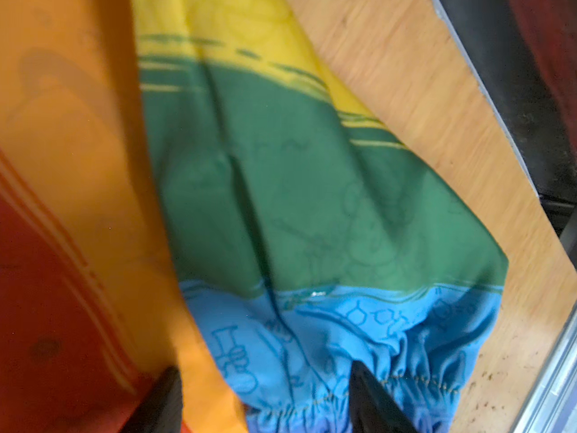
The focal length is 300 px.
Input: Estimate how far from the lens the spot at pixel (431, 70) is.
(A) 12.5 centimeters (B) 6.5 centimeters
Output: A
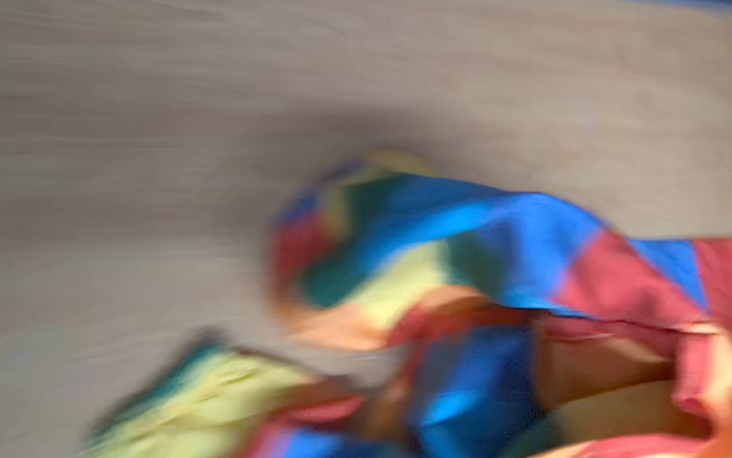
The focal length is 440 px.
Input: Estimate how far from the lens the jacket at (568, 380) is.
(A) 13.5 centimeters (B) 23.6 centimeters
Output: B
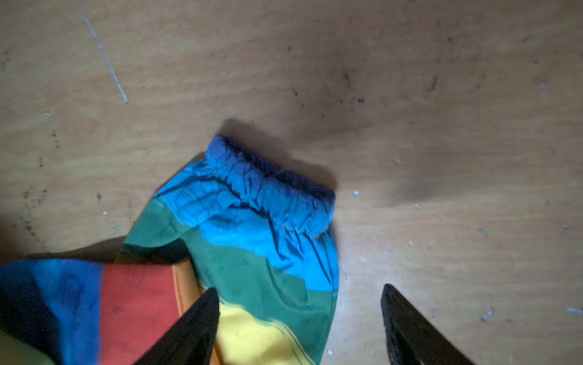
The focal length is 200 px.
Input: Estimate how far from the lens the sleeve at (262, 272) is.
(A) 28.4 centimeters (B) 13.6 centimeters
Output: B
